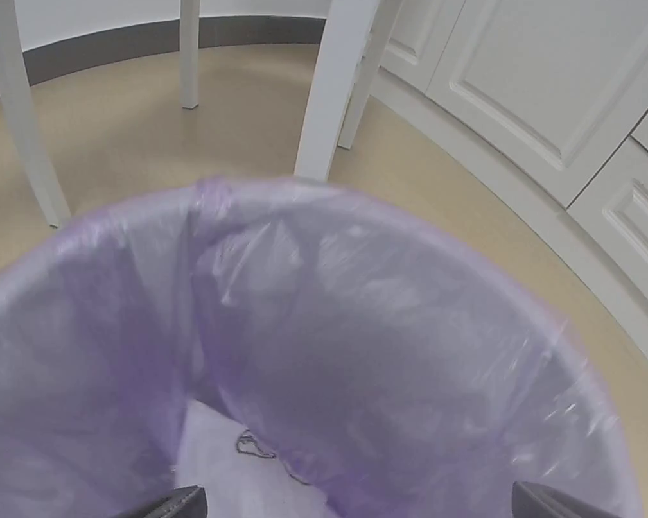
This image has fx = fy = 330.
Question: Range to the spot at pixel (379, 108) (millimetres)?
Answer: ~822 mm.

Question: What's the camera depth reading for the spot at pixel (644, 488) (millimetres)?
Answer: ~279 mm.

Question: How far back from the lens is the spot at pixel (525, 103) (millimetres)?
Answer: ~545 mm.

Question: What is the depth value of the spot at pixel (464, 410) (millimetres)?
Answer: ~118 mm.

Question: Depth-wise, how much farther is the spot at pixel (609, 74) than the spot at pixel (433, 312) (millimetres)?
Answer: ~279 mm.

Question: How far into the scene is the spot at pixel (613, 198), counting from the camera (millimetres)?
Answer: ~457 mm.

